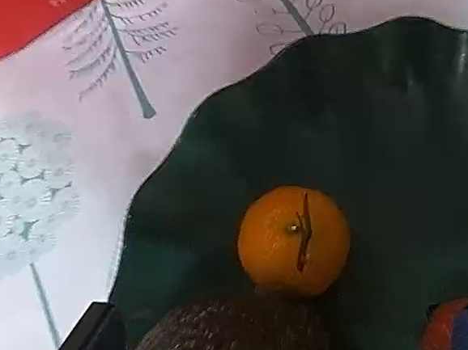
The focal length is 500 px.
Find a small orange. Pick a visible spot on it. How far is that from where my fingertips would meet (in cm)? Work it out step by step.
Where the fingertips would meet: pixel (281, 310), depth ≈ 13.1 cm
Small orange: pixel (291, 244), depth ≈ 16.0 cm
Forward = object depth - fingertip depth = 16.0 - 13.1 = 2.9 cm
Right of the fingertips ≈ 0.3 cm
Down from the fingertips ≈ -1.4 cm
Distance = sqrt(forward^2 + right^2 + down^2) = sqrt(2.9^2 + 0.3^2 + (-1.4)^2) = 3.2 cm
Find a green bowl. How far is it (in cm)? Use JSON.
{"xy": [404, 120], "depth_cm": 20.0}
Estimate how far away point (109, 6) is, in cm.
24.8
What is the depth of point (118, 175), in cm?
21.6
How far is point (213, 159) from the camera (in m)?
0.192
